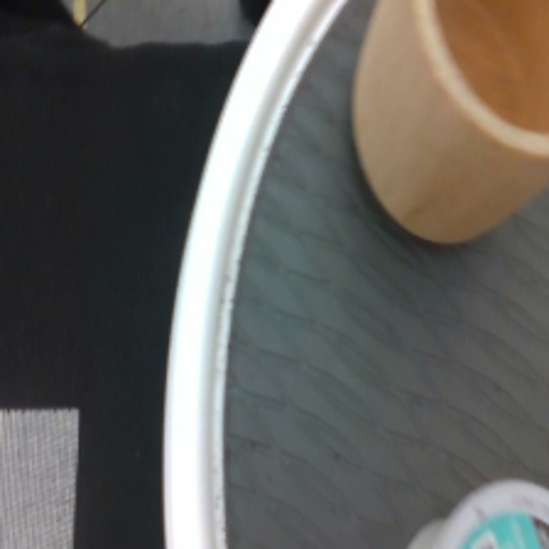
**which of the point at (67, 410) and the point at (346, 493) does the camera see from farther away**
the point at (67, 410)

**How far off is the point at (20, 162) from whoever took this picture?**
37.5 cm

**Say the depth of the point at (238, 363).**
19.0 cm

**How far is the point at (356, 341) from where the picture was taken?**
19.7 cm

**From the camera, how far is the point at (261, 344)?**
19.2 cm

**I want to know how far the point at (248, 99) is from the camera.**
19.7 cm

